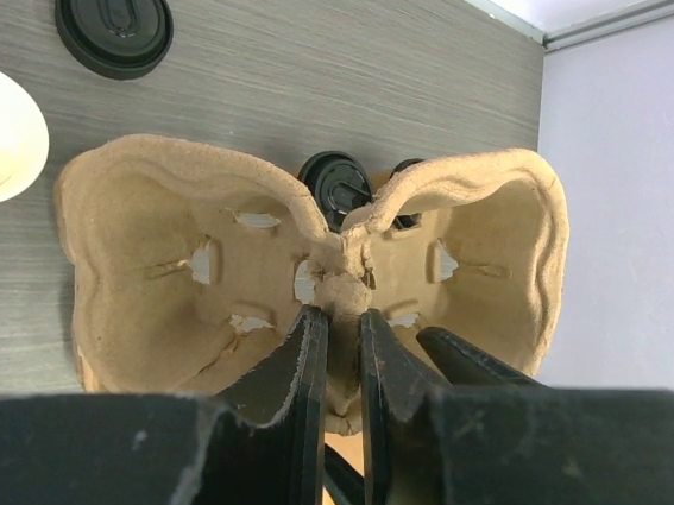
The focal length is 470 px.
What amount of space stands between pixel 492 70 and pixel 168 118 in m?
0.536

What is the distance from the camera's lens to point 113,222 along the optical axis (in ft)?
0.537

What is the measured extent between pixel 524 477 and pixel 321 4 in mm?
610

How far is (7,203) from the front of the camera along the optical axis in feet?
1.277

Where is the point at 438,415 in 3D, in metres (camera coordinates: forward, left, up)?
(0.038, -0.008, -0.014)

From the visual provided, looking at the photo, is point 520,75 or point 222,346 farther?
point 520,75

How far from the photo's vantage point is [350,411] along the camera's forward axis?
0.150 metres

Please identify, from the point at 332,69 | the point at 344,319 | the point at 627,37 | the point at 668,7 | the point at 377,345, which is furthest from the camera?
the point at 627,37

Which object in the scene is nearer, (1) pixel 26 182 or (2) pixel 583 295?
(1) pixel 26 182

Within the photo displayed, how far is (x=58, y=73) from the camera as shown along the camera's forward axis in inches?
15.95

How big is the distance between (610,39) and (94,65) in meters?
0.798

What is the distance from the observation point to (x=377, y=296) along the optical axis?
0.187 meters

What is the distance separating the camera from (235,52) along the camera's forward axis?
497 mm

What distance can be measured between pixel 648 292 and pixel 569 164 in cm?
25.8

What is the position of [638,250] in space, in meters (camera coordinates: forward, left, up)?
(0.728, -0.485, 0.004)

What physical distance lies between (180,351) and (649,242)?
30.50 inches

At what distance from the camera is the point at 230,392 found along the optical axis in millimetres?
82

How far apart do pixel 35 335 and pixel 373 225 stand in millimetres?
388

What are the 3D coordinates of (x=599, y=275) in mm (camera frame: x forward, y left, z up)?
(772, -446, -38)

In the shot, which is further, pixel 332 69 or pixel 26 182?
pixel 332 69

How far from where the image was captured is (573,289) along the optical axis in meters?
0.807

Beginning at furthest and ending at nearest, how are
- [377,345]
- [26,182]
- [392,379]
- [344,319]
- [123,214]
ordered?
[26,182] > [123,214] > [344,319] > [377,345] > [392,379]

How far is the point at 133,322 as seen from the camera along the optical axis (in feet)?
0.572
